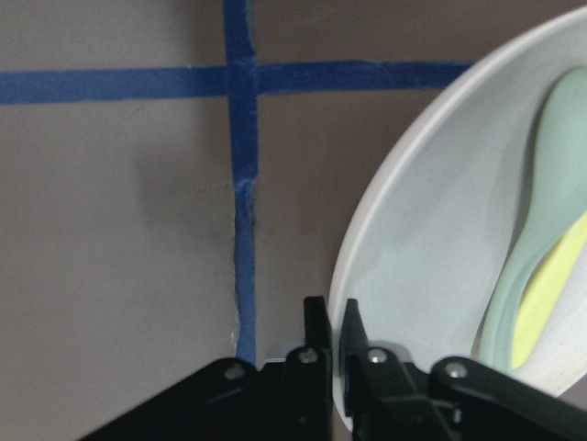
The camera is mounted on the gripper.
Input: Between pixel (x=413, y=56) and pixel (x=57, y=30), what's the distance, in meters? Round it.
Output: 0.12 meters.
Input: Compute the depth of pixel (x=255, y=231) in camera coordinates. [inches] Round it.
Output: 7 inches.
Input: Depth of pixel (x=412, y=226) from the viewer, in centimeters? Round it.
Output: 16 centimeters.
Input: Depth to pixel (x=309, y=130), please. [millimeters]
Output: 164 millimeters.
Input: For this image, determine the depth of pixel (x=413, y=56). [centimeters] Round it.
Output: 16 centimeters.
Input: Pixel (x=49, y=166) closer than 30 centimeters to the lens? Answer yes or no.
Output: Yes.
